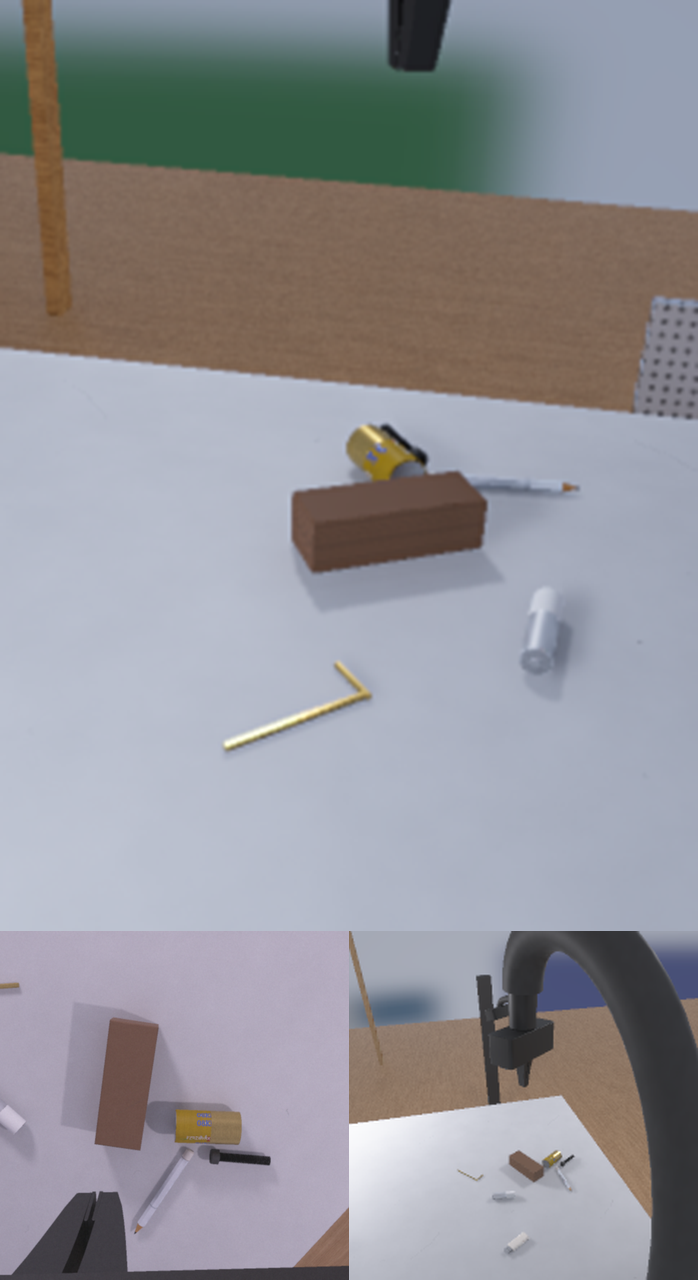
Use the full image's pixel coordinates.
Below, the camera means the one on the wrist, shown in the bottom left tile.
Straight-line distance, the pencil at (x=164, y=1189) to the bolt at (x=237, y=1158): 6.5 cm.
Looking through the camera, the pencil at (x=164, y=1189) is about 38.6 cm away.
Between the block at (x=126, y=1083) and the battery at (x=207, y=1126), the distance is 7.0 cm.
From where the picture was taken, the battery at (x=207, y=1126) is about 35.5 cm away.
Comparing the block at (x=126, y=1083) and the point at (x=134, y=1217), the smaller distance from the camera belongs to the block at (x=126, y=1083).
